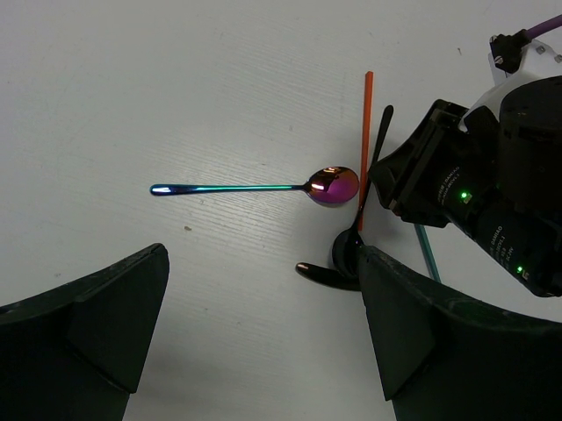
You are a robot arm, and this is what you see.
Does the spot at (448, 194) lie beyond 6 in of the camera? Write 1 for yes and 0 for no.
Answer:
1
What's farther from the viewpoint: the spot at (359, 124) or the spot at (260, 357)?
Answer:
the spot at (359, 124)
What depth does the camera see the red-bowled spoon seen at (335, 186) at? I need it in inches. A rough figure will do.
Answer:
14 in
Depth of the spot at (257, 318) minus depth of the spot at (466, 147)? I need it in inches. A rough figure will do.
Answer:
3 in
Could you tell me how far apart the red-bowled spoon seen at (335, 186) and the spot at (260, 357) really are? I need it in inches. A rough figure will do.
Answer:
7 in
what's the real distance the spot at (257, 318) to the spot at (549, 152)
I need it in inches. A rough figure will do.
Answer:
10 in
